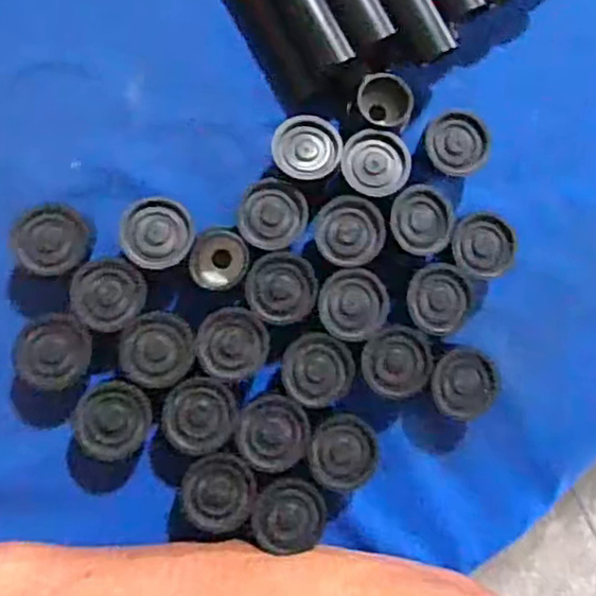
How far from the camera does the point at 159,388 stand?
1.175 feet

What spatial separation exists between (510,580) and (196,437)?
3.009 ft

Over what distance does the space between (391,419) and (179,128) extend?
0.643 ft

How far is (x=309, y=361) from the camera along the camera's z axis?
35.9 centimetres

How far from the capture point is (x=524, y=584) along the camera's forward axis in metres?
1.14

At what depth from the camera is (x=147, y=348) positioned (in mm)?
357

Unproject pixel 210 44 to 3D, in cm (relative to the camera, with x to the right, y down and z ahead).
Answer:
(-4.9, -14.1, 37.2)

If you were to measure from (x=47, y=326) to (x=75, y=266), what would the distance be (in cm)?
3.1

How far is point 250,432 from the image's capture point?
0.36 metres

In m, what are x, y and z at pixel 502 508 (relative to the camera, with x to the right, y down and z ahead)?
(0.112, 0.110, 0.408)

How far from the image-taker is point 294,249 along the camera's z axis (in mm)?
355

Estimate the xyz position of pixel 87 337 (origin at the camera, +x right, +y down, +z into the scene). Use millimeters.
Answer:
(-99, 16, 351)

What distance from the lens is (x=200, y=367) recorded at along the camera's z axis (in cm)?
35.8

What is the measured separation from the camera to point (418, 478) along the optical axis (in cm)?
39.9

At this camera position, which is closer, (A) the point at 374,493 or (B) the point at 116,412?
(B) the point at 116,412

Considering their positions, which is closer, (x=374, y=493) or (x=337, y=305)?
(x=337, y=305)

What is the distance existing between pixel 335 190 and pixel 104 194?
5.03 inches

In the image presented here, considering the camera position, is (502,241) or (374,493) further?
(374,493)

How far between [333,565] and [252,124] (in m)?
0.22

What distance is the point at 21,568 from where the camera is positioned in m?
0.36
